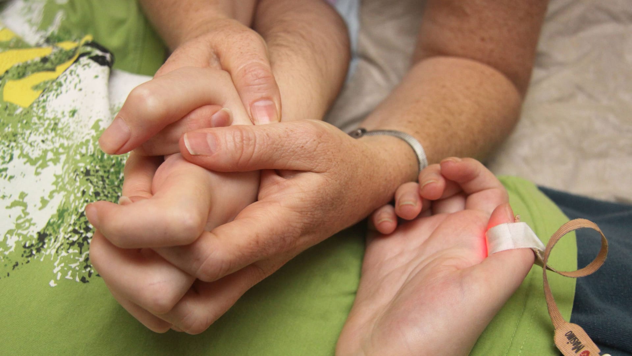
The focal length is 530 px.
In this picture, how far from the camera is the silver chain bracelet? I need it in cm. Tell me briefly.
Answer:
The silver chain bracelet sits about 35.2 centimeters away.
